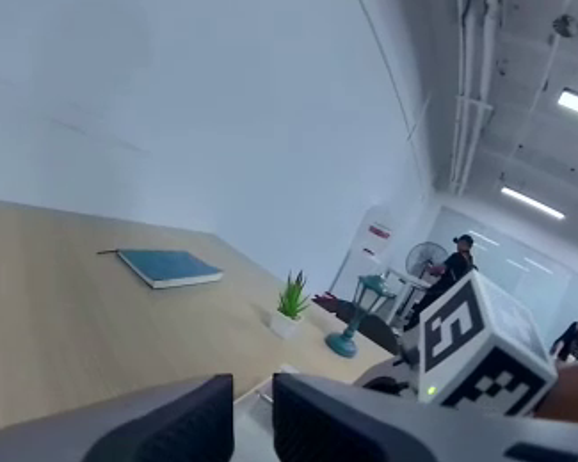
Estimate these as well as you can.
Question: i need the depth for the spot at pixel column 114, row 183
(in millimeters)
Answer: Roughly 664 mm.

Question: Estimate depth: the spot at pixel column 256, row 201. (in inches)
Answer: Roughly 48.1 in.

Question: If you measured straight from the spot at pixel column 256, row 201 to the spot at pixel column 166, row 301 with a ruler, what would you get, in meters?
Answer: Roughly 0.829 m.

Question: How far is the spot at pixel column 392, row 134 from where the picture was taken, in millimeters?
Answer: Roughly 2277 mm.

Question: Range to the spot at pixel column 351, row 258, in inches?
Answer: Roughly 103.7 in.

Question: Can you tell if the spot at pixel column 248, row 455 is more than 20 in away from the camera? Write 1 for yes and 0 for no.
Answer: 0

